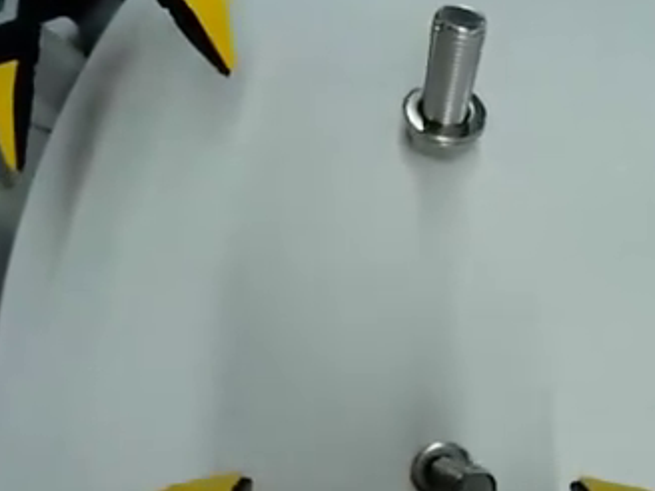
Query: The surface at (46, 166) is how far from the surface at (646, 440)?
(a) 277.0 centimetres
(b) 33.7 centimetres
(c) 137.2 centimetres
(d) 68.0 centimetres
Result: b
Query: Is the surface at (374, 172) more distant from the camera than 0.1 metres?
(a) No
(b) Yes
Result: b
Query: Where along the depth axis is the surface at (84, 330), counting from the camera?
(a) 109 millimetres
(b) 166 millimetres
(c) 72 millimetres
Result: b
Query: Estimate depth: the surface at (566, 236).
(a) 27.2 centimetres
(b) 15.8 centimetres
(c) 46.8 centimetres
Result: b
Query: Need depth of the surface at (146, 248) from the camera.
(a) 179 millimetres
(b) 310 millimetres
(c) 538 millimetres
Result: a
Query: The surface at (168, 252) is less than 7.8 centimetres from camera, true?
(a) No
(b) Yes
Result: a
